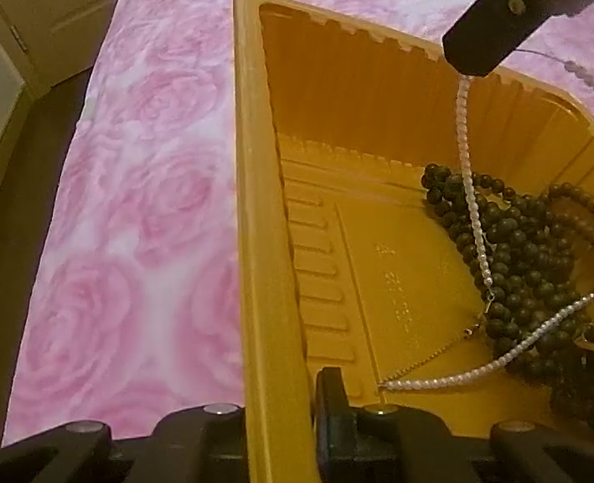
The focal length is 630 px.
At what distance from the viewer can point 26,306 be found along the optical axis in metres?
1.365

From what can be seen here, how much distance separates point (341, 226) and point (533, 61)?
27.2 centimetres

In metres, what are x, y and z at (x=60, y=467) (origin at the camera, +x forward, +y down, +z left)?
(0.076, 0.030, 0.032)

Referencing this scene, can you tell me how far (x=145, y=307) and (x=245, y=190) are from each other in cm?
21.4

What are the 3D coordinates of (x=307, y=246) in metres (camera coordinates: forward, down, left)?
(0.242, 0.002, -0.004)

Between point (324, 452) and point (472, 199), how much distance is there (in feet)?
0.608

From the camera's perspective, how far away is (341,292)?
231mm

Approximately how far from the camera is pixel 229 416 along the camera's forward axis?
4.32 inches

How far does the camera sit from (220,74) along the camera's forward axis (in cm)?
55.7

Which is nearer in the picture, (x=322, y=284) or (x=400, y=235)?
(x=322, y=284)

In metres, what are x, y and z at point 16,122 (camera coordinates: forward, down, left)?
(2.012, -0.411, 0.985)

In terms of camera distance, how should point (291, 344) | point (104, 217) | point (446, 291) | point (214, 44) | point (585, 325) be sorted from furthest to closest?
point (214, 44) > point (104, 217) > point (446, 291) > point (585, 325) > point (291, 344)

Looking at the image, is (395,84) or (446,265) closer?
(446,265)

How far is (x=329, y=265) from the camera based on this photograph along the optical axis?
24.0cm

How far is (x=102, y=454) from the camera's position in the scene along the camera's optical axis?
3.39 inches

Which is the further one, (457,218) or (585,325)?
(457,218)

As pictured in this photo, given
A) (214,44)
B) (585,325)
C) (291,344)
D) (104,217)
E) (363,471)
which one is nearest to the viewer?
(363,471)

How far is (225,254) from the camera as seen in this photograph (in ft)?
1.210

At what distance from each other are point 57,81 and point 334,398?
2361 millimetres

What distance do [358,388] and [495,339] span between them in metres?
0.066

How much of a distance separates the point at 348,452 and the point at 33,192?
5.895 ft

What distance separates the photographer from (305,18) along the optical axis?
0.904 feet

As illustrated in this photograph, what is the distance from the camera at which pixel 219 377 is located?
301mm
